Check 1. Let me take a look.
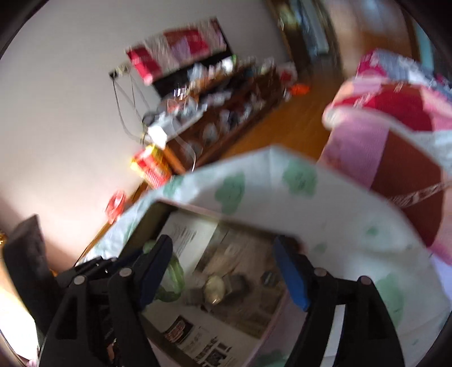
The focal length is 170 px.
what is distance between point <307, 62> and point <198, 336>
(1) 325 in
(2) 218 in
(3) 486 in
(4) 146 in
4
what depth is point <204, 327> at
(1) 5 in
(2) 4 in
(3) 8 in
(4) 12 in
1
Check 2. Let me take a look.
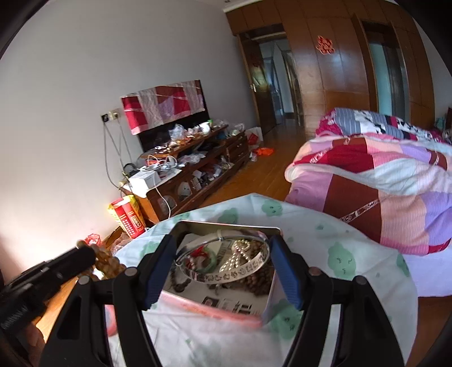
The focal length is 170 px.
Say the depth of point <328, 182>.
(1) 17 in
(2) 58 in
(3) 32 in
1
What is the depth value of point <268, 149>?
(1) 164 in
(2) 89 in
2
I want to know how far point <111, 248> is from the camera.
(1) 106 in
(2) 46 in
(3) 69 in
2
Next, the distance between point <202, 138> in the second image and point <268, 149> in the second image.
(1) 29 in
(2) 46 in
2
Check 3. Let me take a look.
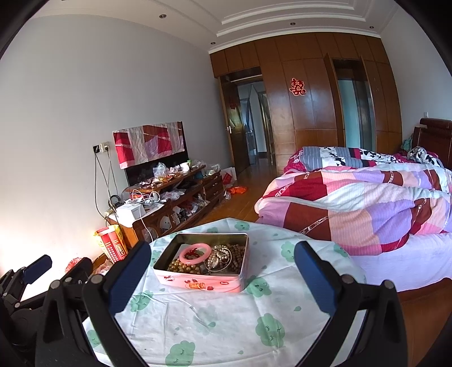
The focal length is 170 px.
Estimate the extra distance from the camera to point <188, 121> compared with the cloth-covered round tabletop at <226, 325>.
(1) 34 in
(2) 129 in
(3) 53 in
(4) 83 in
4
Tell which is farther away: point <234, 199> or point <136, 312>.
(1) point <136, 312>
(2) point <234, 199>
2
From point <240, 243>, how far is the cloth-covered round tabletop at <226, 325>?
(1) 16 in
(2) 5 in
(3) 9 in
3
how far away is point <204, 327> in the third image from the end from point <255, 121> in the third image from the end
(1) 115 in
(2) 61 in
2
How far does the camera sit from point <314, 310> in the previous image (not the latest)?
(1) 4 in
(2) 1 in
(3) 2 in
3
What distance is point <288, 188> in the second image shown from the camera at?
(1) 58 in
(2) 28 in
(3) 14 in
1
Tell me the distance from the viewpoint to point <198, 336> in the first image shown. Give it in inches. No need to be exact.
5 in
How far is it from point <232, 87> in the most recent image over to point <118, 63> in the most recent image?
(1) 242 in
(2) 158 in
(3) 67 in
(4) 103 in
4
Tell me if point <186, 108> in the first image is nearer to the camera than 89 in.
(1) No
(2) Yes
2
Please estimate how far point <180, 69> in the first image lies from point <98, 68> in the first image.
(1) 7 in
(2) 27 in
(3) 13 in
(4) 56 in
2
